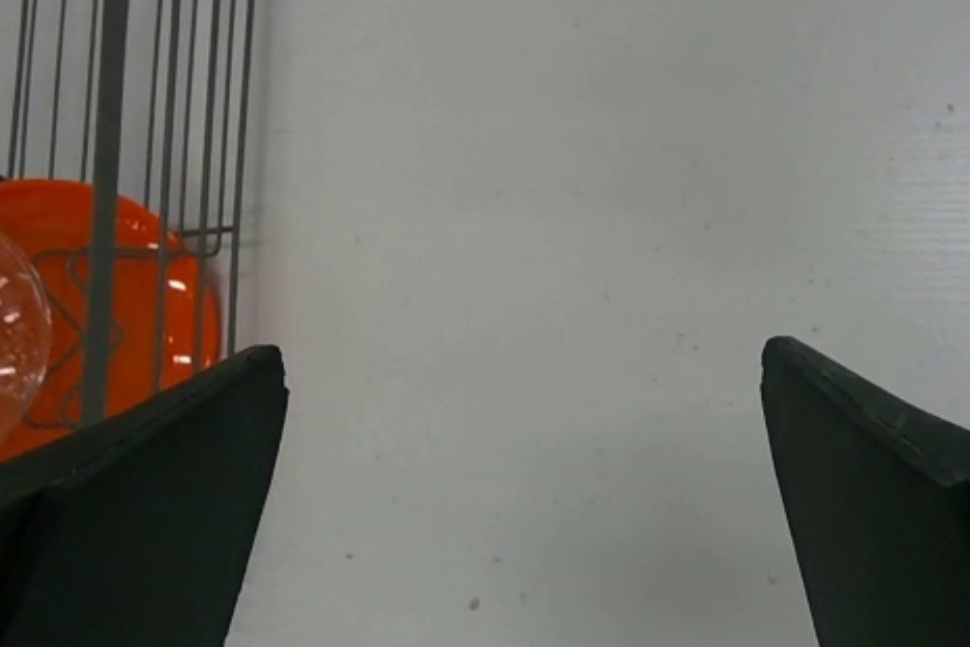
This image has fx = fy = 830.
(1) What lateral offset separates the rack seen at column 109, row 74 from the gripper's fingertips in cm? Count right as positive.
Solution: -17
(2) Please report the distance between the fingertips and the orange plate seen at column 42, row 216. (in cm)
Solution: 33
(3) Along the approach vector, what's the offset from the TCP to the rack seen at column 109, row 74 in cm?
Solution: 18
